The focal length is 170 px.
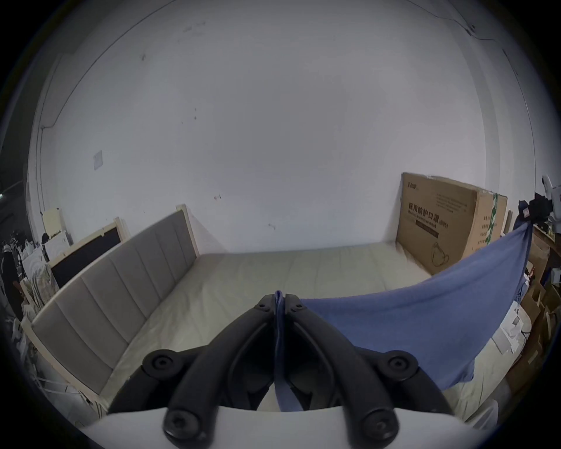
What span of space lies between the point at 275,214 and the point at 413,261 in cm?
91.6

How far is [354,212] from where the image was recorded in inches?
39.92

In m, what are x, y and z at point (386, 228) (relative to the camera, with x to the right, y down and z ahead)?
(0.756, 0.022, 1.040)

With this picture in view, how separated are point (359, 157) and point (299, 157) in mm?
373

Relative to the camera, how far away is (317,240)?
42.77 inches

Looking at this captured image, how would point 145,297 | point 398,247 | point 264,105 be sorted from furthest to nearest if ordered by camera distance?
point 398,247 → point 264,105 → point 145,297

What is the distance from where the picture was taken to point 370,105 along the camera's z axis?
76.2cm

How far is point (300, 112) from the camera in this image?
2.676 ft

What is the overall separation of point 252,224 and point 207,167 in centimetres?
47.1

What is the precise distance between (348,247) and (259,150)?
83.5 centimetres

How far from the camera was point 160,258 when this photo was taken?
722 mm

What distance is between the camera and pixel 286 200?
100.6 centimetres

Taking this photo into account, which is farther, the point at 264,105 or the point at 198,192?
the point at 198,192

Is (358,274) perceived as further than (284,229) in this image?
No

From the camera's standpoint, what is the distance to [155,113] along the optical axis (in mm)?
792

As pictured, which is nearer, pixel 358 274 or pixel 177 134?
pixel 358 274

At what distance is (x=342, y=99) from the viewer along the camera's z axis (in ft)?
2.51

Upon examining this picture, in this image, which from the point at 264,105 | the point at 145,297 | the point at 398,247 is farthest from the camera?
the point at 398,247

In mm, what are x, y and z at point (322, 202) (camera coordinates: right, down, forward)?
(254, -139, 1001)

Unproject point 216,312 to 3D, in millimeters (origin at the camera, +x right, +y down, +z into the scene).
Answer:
(-276, 374, 614)

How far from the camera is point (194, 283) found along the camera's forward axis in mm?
804

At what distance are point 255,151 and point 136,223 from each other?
1.21 meters

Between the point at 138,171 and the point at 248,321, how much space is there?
1.48 m
